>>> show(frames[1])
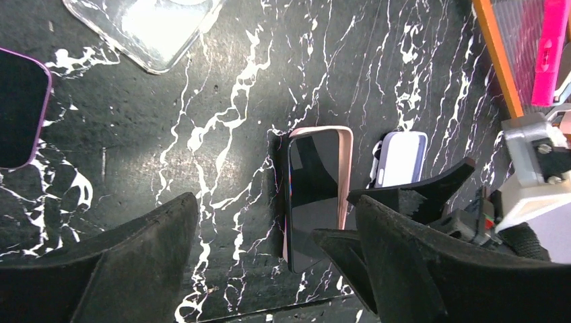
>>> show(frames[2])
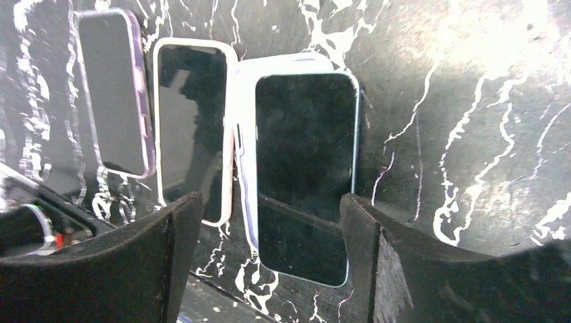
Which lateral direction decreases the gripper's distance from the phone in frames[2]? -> left
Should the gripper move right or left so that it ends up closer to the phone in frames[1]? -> left
